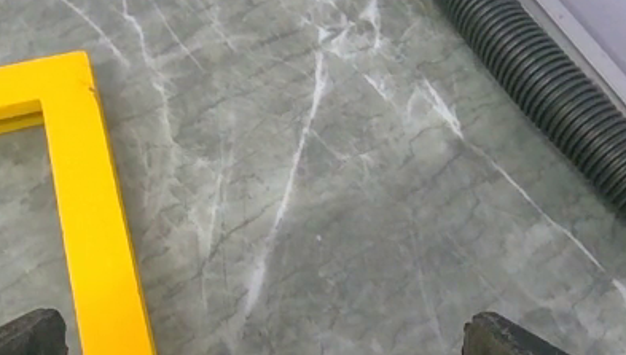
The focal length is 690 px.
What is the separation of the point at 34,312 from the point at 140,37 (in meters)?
0.187

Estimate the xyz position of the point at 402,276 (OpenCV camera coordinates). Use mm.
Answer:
(31, 35, 241)

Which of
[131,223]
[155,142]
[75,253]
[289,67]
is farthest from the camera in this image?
[289,67]

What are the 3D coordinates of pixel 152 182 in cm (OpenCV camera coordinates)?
(-6.1, 0.2, 26.0)

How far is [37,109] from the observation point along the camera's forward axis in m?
0.259

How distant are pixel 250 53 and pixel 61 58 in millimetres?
78

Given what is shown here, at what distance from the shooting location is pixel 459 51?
1.007 ft

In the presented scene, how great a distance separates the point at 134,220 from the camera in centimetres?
25.0

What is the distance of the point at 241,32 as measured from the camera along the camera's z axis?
308 millimetres

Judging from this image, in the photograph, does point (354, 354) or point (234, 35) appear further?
point (234, 35)

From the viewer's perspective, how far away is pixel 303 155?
0.271 meters

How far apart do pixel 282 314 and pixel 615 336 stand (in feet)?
0.370

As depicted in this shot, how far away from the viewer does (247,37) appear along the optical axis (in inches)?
12.06

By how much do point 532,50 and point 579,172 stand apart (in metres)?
0.051

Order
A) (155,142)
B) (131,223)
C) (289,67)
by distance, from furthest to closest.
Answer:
(289,67) > (155,142) > (131,223)

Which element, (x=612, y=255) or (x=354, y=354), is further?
(x=612, y=255)

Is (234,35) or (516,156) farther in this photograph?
(234,35)

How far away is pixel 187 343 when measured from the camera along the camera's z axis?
223 millimetres

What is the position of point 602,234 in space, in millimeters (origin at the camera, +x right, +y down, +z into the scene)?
(106, 21, 255)

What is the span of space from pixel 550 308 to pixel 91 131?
0.568ft

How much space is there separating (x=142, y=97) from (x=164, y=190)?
0.047 metres

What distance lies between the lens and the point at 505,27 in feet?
0.930

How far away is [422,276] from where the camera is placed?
0.242 metres
